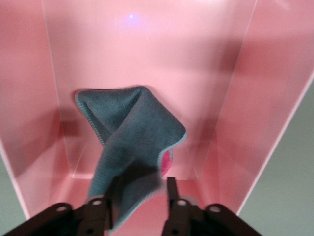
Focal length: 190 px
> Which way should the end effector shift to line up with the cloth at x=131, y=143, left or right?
Left.
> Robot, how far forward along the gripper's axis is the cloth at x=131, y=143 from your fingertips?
2.5cm.
